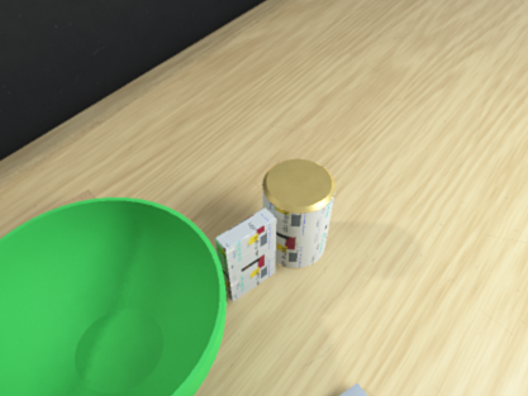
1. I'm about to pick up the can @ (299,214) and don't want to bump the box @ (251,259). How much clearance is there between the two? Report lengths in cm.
0.6 cm
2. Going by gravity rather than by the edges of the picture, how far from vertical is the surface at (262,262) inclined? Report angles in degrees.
0°
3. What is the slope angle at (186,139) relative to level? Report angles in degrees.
0°
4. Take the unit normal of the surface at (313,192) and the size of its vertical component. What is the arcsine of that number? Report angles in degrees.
90°
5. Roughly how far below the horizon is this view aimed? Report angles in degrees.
49°
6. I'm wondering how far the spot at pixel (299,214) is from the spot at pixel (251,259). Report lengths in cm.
6.9 cm
